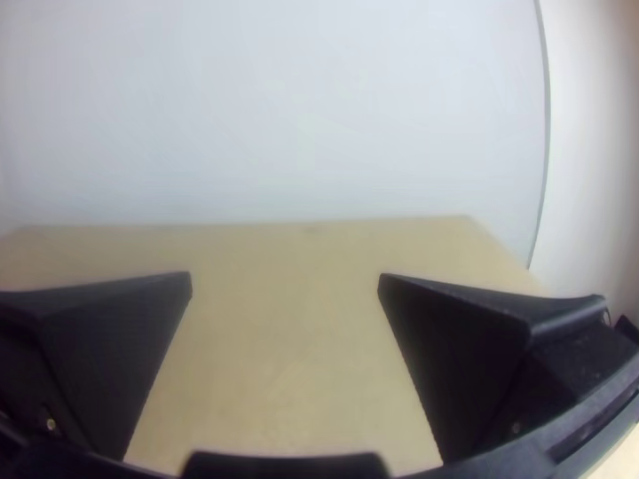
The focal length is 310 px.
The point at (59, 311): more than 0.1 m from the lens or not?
No
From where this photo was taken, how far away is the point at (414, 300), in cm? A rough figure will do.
9 cm
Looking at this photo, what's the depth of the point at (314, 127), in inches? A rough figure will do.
24 in
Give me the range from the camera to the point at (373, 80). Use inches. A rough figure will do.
22 in
